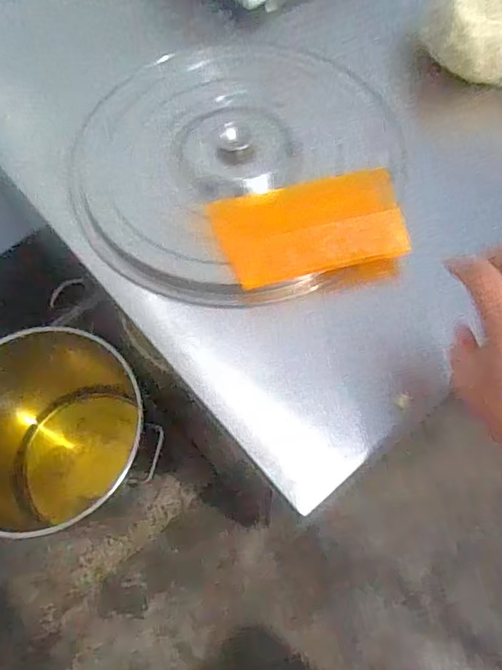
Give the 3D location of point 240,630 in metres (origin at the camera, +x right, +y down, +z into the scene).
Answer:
(-0.023, 0.639, 1.147)

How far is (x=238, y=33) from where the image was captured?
2.321ft

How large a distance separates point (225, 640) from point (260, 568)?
16.2cm

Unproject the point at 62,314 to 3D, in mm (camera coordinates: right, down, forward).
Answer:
(-472, -52, 1331)

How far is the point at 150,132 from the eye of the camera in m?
0.615

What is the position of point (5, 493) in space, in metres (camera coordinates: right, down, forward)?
(-0.550, 0.355, 1.188)

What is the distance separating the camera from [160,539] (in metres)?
1.202

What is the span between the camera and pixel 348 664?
1103mm

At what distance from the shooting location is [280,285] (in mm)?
527

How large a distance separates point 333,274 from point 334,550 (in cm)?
85.3

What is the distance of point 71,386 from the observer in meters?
1.249

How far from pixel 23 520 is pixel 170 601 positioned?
380 millimetres

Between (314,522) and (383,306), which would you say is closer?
(383,306)

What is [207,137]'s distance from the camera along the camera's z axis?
0.607 metres

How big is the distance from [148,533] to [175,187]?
0.878 metres

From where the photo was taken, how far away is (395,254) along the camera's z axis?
1.710ft

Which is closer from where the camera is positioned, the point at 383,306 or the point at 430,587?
the point at 383,306

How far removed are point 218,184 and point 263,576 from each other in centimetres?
91.5

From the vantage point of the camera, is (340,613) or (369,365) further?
(340,613)

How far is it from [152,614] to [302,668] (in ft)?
1.110

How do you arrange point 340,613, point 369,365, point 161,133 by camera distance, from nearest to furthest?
point 369,365 → point 161,133 → point 340,613

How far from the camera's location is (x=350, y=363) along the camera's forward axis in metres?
0.501

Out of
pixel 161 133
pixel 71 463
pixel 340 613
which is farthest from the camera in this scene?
pixel 71 463
